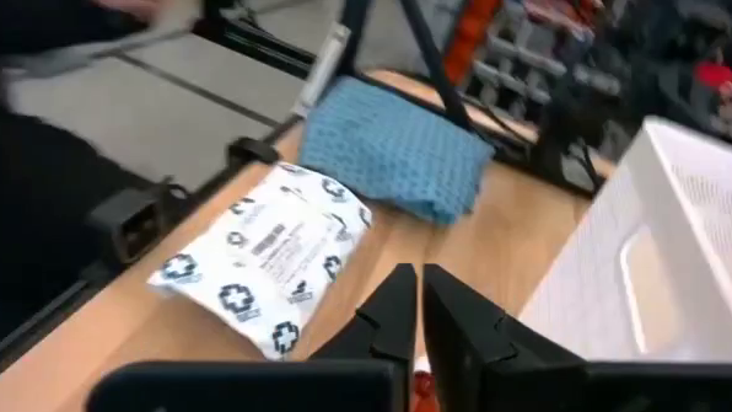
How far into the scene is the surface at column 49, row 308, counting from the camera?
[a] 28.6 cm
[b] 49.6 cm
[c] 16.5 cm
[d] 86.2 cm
a
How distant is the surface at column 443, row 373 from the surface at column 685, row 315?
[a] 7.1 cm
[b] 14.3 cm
b
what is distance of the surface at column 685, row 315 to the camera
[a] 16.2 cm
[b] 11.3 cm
a
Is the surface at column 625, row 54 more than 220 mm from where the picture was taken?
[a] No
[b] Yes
b
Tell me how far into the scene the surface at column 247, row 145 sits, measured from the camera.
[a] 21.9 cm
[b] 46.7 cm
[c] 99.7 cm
b
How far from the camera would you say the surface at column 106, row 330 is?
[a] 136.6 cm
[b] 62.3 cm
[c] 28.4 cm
c
